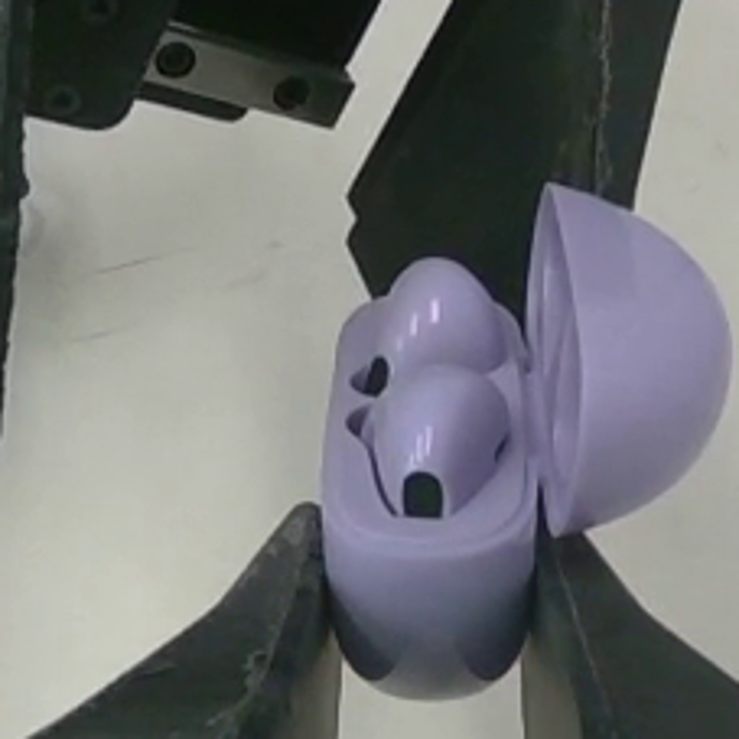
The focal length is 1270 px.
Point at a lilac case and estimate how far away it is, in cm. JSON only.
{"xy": [613, 389], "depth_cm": 10.9}
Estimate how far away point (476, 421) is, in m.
0.116
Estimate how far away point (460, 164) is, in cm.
17.3
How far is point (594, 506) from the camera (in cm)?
11.2
